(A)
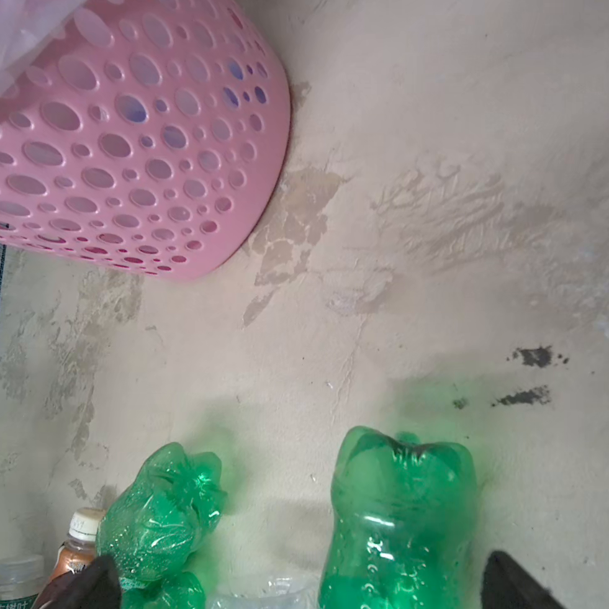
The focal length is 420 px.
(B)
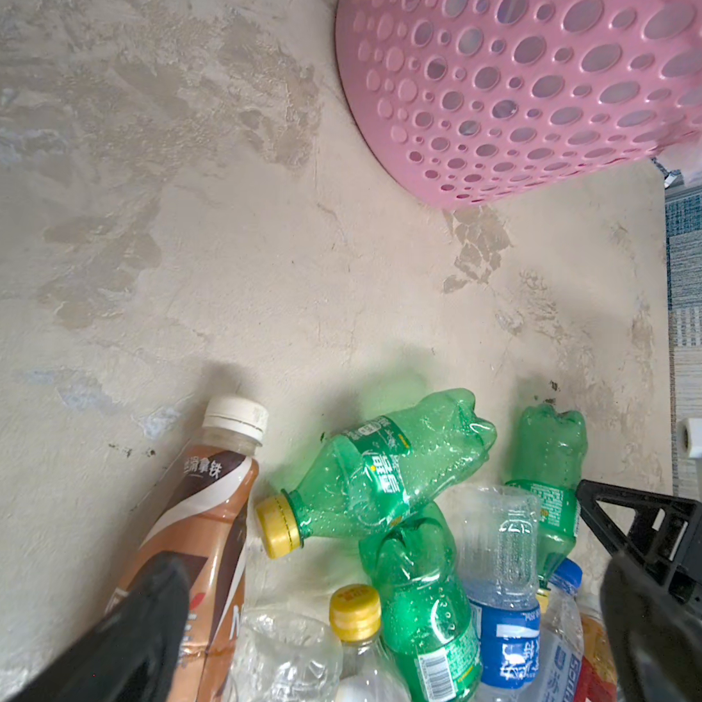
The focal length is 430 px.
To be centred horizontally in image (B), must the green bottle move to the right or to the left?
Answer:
left
